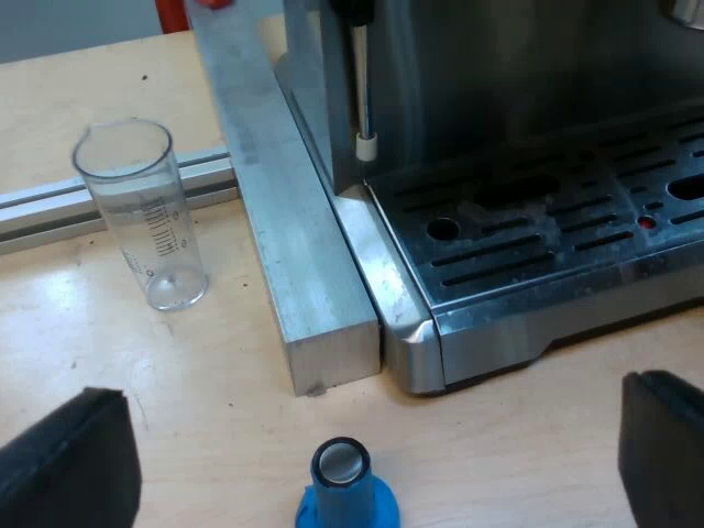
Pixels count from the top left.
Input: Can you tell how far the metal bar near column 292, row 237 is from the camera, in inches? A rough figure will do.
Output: roughly 16 inches
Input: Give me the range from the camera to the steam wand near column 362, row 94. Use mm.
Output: roughly 371 millimetres
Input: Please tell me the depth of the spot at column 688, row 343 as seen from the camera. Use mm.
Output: roughly 397 millimetres
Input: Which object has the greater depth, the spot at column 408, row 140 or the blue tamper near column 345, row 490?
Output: the spot at column 408, row 140
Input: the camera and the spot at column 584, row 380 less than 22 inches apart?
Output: yep
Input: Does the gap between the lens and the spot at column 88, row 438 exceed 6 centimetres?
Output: yep
